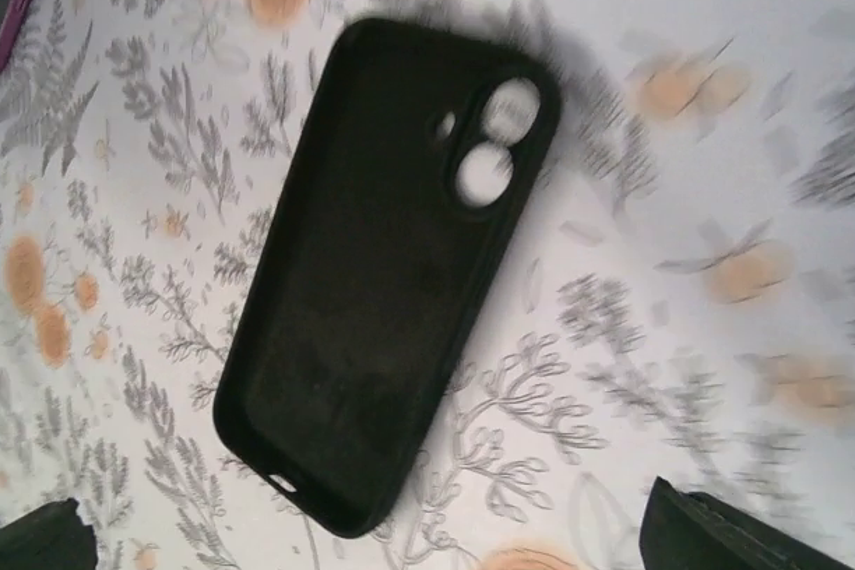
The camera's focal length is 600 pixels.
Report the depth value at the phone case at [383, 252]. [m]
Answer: approximately 0.189 m
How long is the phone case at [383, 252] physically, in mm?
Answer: approximately 158 mm
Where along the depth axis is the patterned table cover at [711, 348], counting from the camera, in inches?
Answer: approximately 5.5 in
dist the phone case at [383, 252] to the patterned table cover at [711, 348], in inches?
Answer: approximately 3.7 in
